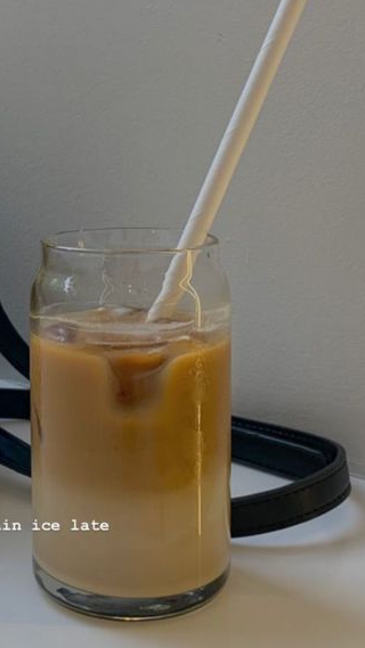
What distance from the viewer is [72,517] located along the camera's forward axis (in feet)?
1.33

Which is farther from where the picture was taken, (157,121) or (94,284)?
(157,121)

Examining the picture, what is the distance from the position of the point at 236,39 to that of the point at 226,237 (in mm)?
107

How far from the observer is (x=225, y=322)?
423 mm

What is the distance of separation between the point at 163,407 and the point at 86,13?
31cm

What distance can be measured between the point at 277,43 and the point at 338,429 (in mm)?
227

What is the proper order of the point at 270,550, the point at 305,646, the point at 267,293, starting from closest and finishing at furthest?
the point at 305,646 < the point at 270,550 < the point at 267,293

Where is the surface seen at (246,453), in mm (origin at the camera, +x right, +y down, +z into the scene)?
(34, 68, 558)

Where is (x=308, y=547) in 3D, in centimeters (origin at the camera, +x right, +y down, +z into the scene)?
(6, 10, 47)

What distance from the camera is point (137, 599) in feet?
1.32

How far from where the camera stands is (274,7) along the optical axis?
0.52 metres

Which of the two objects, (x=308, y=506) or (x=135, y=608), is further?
(x=308, y=506)

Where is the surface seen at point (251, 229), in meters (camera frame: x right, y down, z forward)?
(0.04, -0.05, 0.55)

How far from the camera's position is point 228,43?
54 centimetres

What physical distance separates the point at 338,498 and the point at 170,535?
118mm

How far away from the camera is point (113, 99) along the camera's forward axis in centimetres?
60

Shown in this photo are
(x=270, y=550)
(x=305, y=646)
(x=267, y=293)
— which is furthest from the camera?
(x=267, y=293)

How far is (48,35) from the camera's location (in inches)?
24.9

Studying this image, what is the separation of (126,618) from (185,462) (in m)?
0.06

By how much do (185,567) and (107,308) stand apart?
107 mm

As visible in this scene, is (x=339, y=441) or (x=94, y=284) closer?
(x=94, y=284)

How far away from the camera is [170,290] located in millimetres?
404

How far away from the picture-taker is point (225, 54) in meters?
0.55
